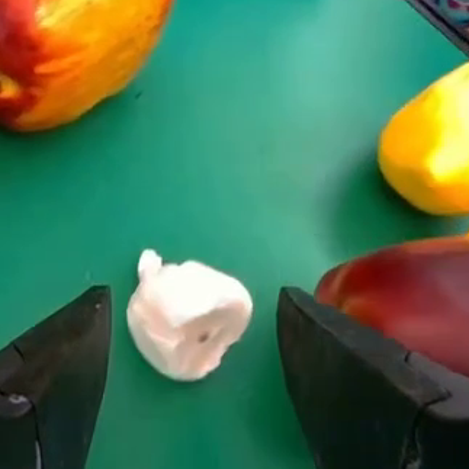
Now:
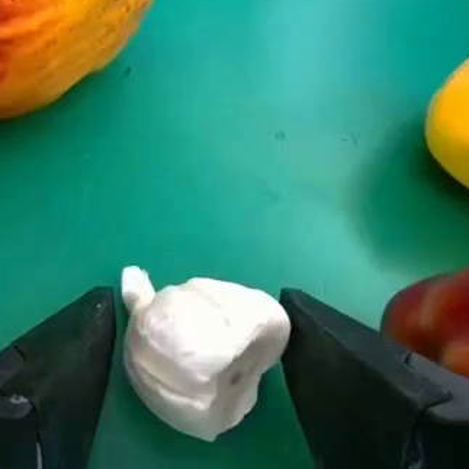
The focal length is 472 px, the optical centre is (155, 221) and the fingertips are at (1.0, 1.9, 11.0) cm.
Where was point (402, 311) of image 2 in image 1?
[326, 285]
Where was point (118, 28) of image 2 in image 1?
[128, 64]
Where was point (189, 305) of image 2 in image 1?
[180, 280]
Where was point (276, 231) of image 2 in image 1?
[257, 229]
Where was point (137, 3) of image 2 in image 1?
[143, 47]
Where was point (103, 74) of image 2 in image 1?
[118, 97]
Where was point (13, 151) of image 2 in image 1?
[44, 155]
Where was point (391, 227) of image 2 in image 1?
[346, 231]
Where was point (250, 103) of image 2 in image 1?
[240, 122]
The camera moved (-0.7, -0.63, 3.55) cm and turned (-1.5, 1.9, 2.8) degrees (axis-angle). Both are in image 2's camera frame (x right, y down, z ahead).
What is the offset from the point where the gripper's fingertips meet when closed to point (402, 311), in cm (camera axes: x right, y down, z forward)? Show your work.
In image 1: (326, 285)
Lens distortion: small
With the camera's turn undone = (326, 285) rotated by (1.5, -1.9, -2.8) degrees = (311, 264)
Parallax in x = 311 - 402 = -91 px
Pixels from centre = 311 - 155 = 156 px
Depth = (focal length × move right - pixels from centre × move ahead) / parallax = (472 × (-0.7) - 156 × 3.55) / (-91) = (-330.4 - 553.8) / (-91) = -884.2 / (-91) = 9.7 cm
Right of the camera = (x - centre x) × depth / focal length = (402 - 155) × 9.7 / 472 = 5.1 cm
Down from the camera = (y - centre y) × depth / focal length = (311 - 221) × 9.7 / 472 = 1.8 cm
From the fingertips = (right, down, depth) - fingertips = (5.1, 1.8, 9.7) - (1.0, 1.9, 11.0) = (4.1, -0.1, -1.3) cm
Between the fingers? maybe
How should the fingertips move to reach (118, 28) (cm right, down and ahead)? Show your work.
In image 1: (128, 64)
Lens distortion: small
With the camera's turn undone = (128, 64) rotated by (1.5, -1.9, -2.8) degrees = (104, 52)
Parallax in y = 52 - 28 = 24 px
Pixels from centre = 52 - 221 = -169 px
Depth = (focal length × move down - pixels from centre × move ahead) / parallax = (472 × (-0.63) - (-169) × 3.55) / 24 = (-297.36 - (-599.95)) / 24 = 302.59 / 24 = 12.6 cm
Right of the camera = (x - centre x) × depth / focal length = (118 - 155) × 12.6 / 472 = -1.0 cm
Down from the camera = (y - centre y) × depth / focal length = (28 - 221) × 12.6 / 472 = -5.2 cm
From the fingertips = (right, down, depth) - fingertips = (-1.0, -5.2, 12.6) - (1.0, 1.9, 11.0) = (-2.0, -7.1, 1.6) cm
Between the fingers? no
